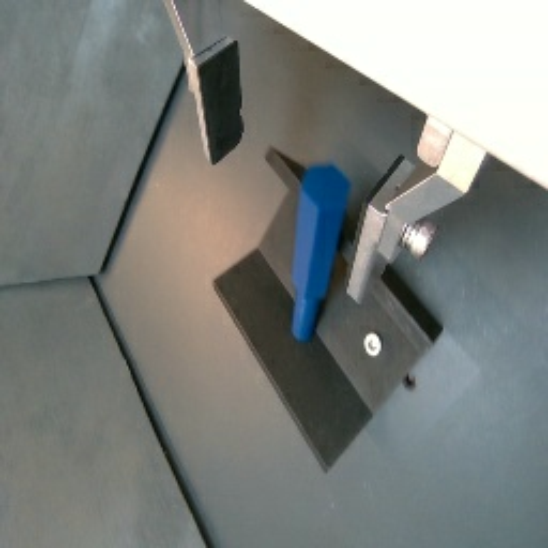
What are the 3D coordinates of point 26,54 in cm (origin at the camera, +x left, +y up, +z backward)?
(21.1, 14.4, -29.0)

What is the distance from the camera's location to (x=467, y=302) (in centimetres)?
18.5

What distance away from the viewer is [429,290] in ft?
0.642

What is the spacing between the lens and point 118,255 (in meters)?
0.359

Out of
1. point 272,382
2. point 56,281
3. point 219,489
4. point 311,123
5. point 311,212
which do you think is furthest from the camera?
point 56,281

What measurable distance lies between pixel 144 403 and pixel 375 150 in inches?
11.00

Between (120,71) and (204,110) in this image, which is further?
(120,71)

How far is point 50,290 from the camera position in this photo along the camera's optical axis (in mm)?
376

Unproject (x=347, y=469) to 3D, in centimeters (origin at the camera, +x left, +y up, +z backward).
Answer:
(-5.4, -9.9, -22.3)

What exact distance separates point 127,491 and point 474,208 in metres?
0.317

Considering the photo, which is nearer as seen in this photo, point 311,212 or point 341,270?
point 311,212

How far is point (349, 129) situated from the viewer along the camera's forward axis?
221 millimetres

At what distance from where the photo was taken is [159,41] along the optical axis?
0.290 m

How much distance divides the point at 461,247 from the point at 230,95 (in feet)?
0.459

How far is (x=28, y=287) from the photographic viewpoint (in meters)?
0.376

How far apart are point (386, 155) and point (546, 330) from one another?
0.110 meters

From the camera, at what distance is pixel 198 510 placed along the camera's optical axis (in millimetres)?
298

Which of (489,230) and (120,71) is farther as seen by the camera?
(120,71)

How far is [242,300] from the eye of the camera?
0.232 meters

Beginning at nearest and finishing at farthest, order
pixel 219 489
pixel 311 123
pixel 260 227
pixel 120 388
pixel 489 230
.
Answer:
1. pixel 489 230
2. pixel 311 123
3. pixel 260 227
4. pixel 219 489
5. pixel 120 388

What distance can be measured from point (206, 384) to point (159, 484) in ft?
0.276

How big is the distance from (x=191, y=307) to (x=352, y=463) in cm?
16.5

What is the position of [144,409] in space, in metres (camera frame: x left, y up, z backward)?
(0.121, -0.100, -0.326)
